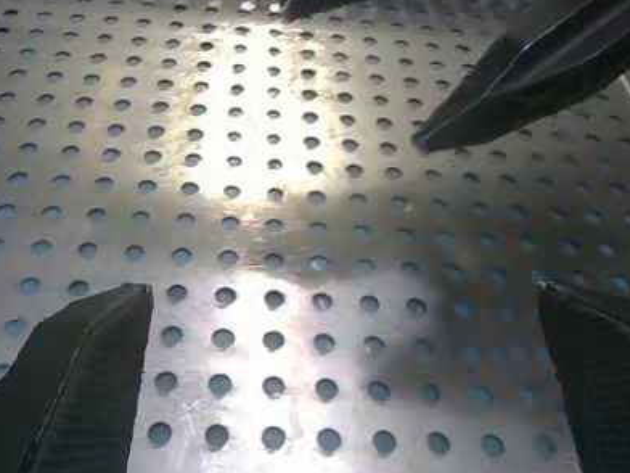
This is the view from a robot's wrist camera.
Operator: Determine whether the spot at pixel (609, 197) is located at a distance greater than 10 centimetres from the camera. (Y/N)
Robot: Y.
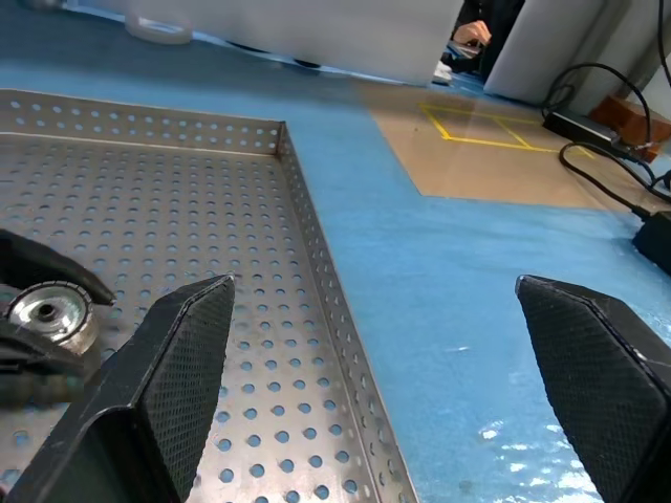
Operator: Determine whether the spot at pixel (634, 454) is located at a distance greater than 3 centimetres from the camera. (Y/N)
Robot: Y.
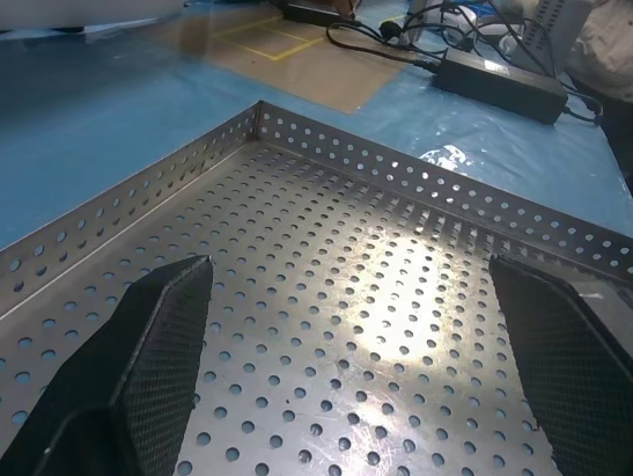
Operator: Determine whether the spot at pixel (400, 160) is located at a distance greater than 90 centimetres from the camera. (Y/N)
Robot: N.
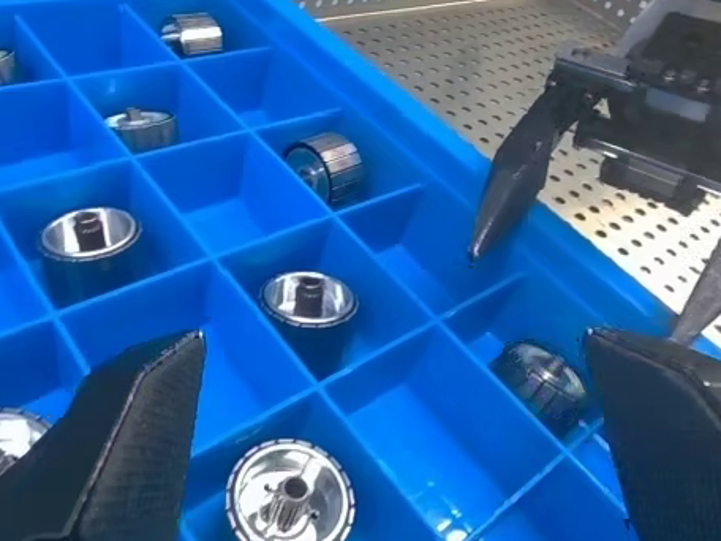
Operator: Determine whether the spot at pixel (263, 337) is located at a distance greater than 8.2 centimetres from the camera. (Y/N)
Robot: Y.
